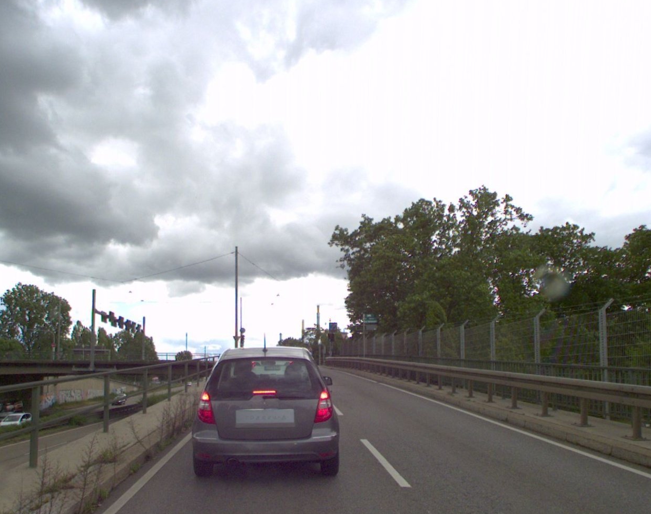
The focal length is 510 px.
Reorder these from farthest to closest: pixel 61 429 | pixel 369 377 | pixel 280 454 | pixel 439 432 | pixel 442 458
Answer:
1. pixel 61 429
2. pixel 369 377
3. pixel 439 432
4. pixel 442 458
5. pixel 280 454

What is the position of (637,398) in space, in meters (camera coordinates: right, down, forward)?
(4.52, 2.07, 7.66)

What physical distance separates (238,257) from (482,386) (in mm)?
39217

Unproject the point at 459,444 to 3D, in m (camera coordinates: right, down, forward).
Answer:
(2.09, 2.89, 7.82)

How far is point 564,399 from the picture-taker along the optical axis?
435 inches

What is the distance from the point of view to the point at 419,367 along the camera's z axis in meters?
19.0

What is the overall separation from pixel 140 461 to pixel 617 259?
207ft

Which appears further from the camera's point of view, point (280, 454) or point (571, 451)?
point (571, 451)

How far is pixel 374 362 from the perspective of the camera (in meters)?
27.3

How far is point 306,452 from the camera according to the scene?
5487mm

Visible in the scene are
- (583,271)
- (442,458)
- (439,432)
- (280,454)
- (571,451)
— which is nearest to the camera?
(280,454)

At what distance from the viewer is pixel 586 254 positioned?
56402mm

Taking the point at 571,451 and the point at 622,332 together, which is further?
the point at 622,332

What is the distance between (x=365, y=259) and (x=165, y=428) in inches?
1548

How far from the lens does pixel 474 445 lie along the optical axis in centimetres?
781

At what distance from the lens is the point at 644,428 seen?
853 cm

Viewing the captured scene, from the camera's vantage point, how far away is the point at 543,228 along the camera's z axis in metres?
62.8

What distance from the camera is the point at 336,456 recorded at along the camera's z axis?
5.59 meters

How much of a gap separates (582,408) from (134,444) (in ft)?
24.8

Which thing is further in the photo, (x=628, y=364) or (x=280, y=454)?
(x=628, y=364)

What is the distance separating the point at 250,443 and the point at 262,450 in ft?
0.49

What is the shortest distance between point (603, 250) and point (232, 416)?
58.1m

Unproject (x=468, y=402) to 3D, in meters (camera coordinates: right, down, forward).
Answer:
(3.56, 3.59, 12.72)
